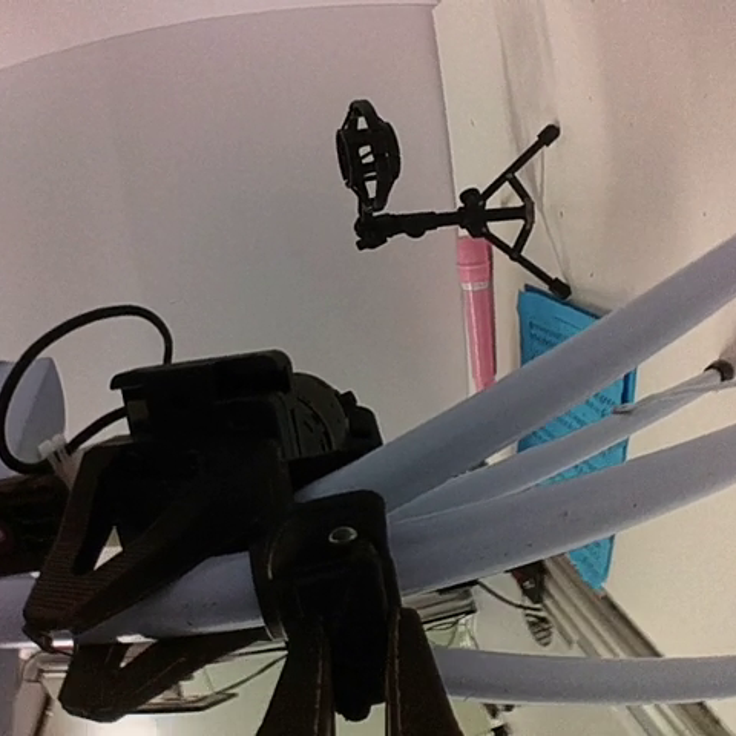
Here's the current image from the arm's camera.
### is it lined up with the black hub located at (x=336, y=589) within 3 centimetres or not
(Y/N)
Y

